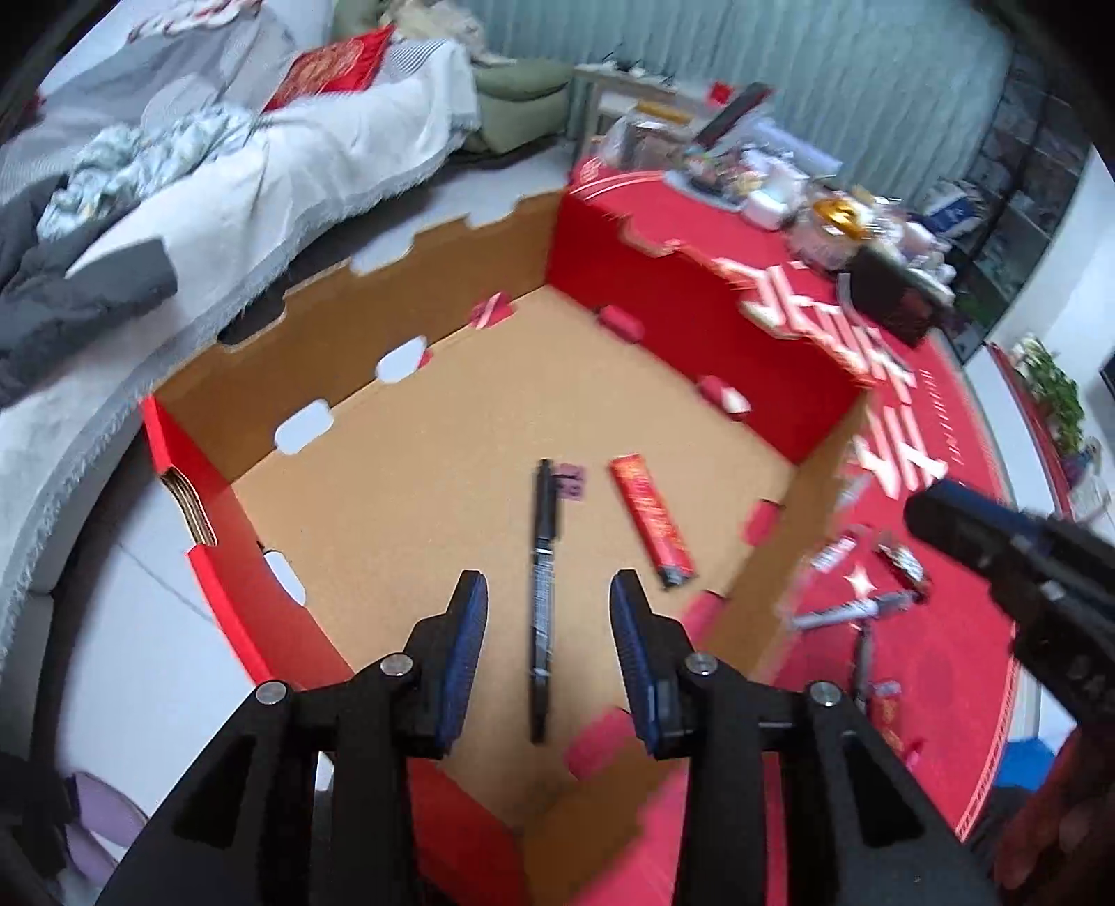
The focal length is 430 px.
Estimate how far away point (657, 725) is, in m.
0.067
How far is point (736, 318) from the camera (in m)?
0.226
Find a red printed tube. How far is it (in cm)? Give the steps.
Position in the image: (652, 520)
Edges: (623, 456), (682, 584)
Apparent span = √((682 − 623)² + (584 − 456)²) = 141 px
Actual span ≈ 7.4 cm
Distance = focal length × actual span / apparent span = 430 × 7.4 / 141 = 22.6 cm
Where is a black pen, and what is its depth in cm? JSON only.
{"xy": [544, 516], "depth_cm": 20.8}
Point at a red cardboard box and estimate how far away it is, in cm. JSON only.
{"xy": [697, 307], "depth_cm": 24.1}
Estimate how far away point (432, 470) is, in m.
0.224
